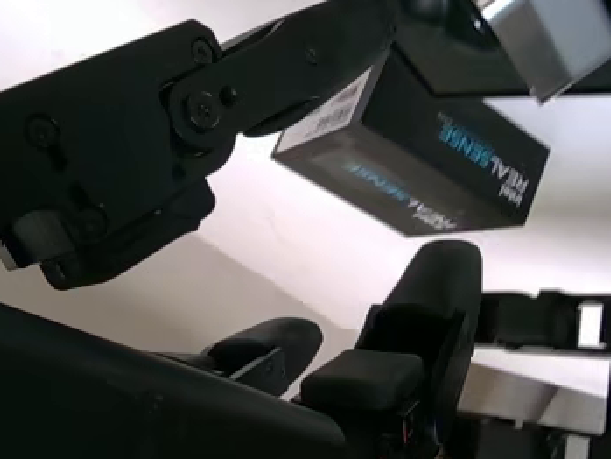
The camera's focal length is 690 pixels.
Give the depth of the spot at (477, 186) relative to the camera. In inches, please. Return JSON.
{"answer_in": 11.6}

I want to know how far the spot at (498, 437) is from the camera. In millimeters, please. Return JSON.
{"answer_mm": 289}

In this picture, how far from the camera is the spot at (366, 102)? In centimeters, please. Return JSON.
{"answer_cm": 27.2}

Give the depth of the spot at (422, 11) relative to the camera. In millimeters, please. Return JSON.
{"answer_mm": 189}

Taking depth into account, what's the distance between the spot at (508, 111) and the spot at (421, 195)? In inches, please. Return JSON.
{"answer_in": 2.1}

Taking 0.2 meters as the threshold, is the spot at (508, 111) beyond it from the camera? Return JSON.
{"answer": true}

